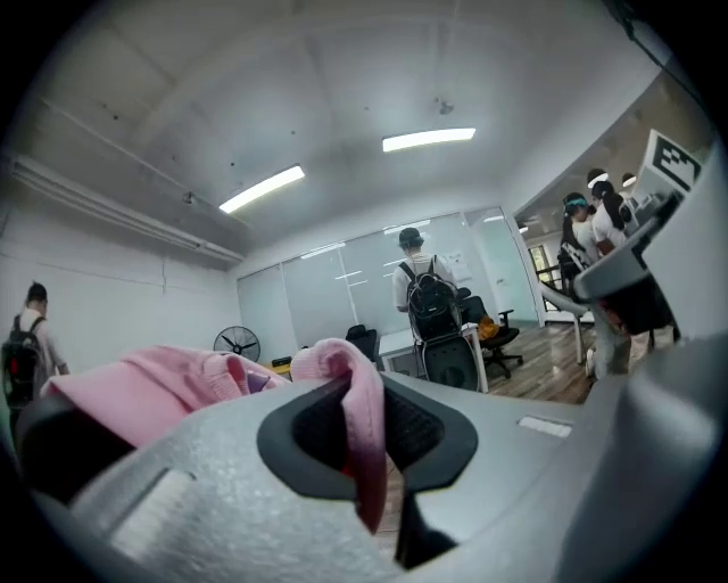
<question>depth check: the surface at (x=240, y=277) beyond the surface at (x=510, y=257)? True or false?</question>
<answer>True</answer>
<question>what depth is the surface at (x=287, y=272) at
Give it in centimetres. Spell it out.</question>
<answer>Two hundred ninety-nine centimetres</answer>
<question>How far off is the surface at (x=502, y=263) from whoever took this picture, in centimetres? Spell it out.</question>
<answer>Two hundred sixty-one centimetres</answer>
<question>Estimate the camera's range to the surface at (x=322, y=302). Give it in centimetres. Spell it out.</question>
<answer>Two hundred eighty-two centimetres</answer>
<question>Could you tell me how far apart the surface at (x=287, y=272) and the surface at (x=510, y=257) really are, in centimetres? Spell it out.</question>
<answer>Four hundred fourteen centimetres</answer>
